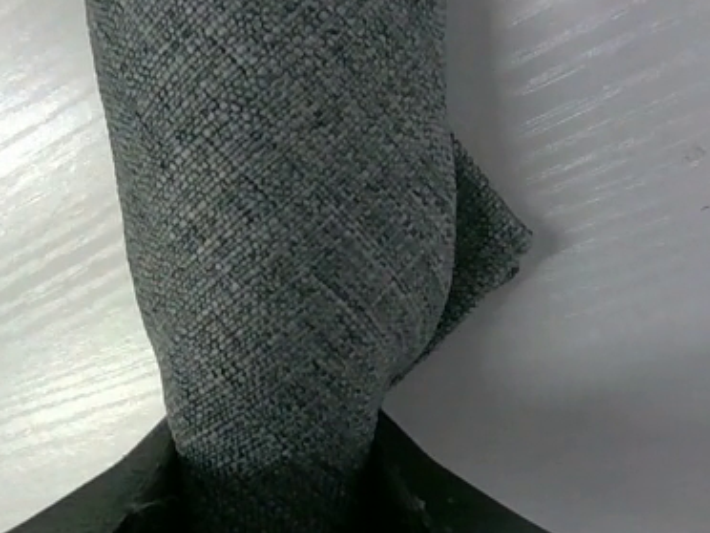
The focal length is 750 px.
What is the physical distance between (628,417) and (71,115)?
12.6cm

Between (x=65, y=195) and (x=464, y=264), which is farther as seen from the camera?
(x=65, y=195)

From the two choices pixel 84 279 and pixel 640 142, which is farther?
pixel 84 279

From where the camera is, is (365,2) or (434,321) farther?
(434,321)

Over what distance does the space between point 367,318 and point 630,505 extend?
0.066 meters

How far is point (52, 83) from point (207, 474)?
98 mm

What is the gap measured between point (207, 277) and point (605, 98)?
0.218 ft

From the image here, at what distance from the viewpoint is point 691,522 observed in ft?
0.429

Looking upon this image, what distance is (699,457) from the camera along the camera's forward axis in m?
0.127

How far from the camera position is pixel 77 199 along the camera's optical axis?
0.164 m

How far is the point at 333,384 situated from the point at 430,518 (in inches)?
0.90

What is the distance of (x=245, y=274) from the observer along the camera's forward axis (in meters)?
0.098

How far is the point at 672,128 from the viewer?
116 millimetres

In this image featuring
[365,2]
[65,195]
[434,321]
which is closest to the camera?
[365,2]

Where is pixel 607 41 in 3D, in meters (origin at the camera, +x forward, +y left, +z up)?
(0.117, -0.037, 0.033)

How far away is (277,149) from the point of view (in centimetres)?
9.6

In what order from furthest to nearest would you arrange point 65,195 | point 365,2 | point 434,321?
1. point 65,195
2. point 434,321
3. point 365,2

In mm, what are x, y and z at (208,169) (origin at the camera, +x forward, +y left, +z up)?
(96, 19, 12)

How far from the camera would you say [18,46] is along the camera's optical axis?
0.159m

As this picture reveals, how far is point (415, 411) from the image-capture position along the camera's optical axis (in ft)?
0.476

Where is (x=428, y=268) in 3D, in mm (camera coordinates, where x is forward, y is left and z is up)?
(109, -10, 0)

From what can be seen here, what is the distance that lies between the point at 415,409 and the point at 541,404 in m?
0.024

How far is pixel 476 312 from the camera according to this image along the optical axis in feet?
0.444
